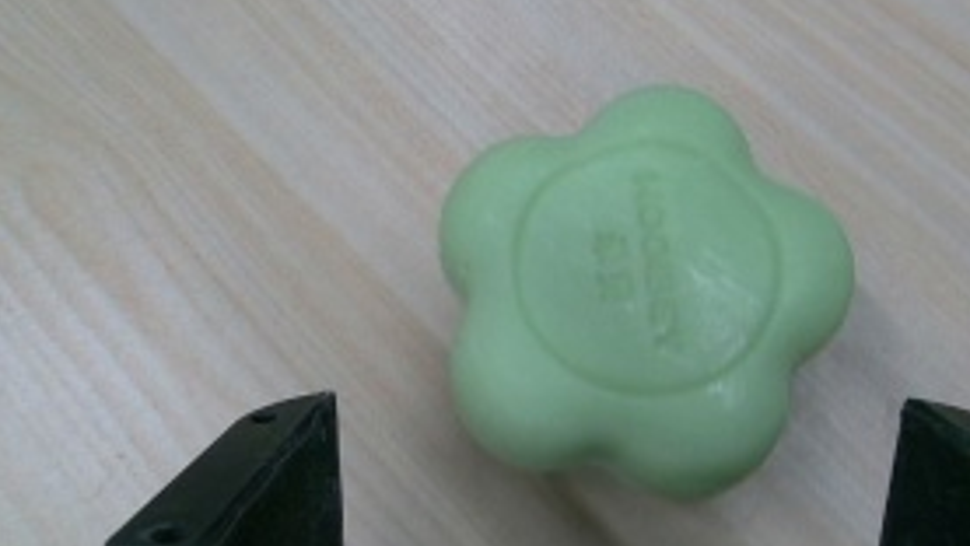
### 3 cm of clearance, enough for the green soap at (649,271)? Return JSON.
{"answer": false}

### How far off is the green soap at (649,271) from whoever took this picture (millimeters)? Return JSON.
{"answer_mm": 109}

